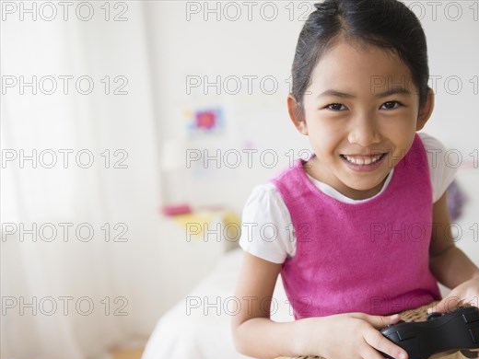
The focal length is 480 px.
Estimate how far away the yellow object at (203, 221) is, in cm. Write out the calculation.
Opposite edges: (172, 218), (240, 230)
Physical size ~ 37.6 cm
Size in the image = sqrt((240 - 172)**2 + (230 - 218)**2) = 69 px
Distance from the camera = focal length * physical size / size in the image = 480 * 37.6 / 69 = 261.6 cm
